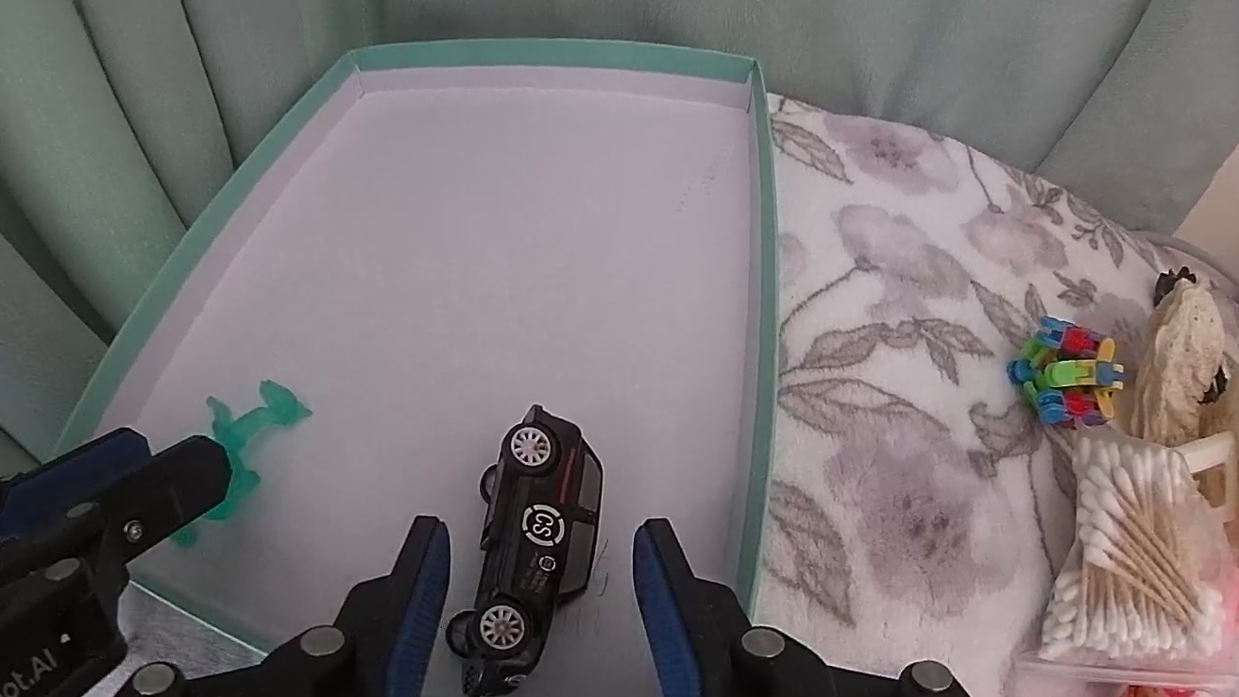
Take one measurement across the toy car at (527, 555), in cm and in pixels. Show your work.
Real size ≈ 2.7 cm
Edges: (480, 545), (590, 570)
Size in pixels = sqrt((590 - 480)^2 + (570 - 545)^2) = 113 px
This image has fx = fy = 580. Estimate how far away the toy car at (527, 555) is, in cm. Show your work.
Distance from the camera = focal length * real size / size in pixels = 580 * 2.7 / 113 = 13.9 cm
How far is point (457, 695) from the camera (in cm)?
14.1
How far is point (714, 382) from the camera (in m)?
0.184
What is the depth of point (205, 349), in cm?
21.9
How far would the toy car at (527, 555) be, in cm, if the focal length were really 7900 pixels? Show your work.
Distance from the camera = focal length * real size / size in pixels = 7900 * 2.7 / 113 = 188.8 cm
